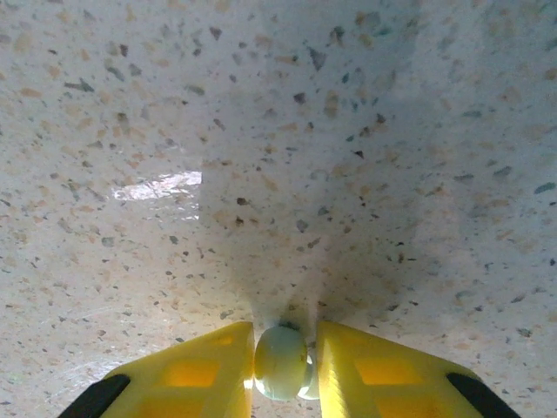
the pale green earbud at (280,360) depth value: 8.5 cm
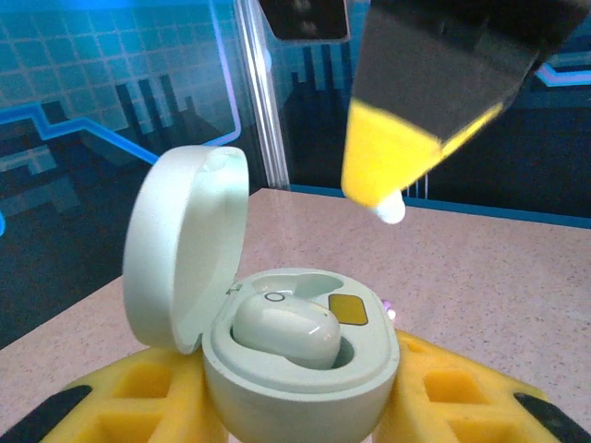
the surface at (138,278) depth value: 5.3 cm
